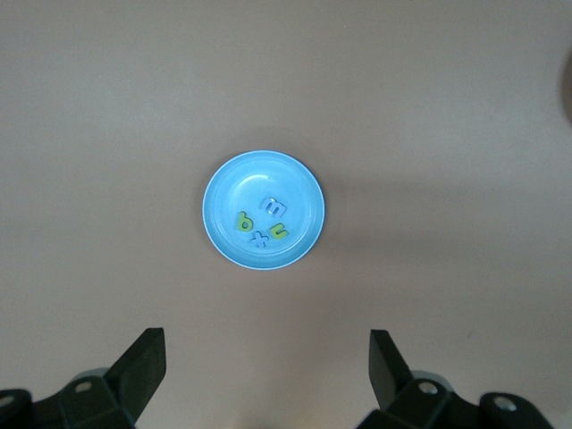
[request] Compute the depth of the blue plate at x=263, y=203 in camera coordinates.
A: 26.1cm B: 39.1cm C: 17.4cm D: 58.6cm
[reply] D
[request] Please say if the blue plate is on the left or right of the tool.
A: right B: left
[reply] B
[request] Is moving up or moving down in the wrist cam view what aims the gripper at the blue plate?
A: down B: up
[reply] B
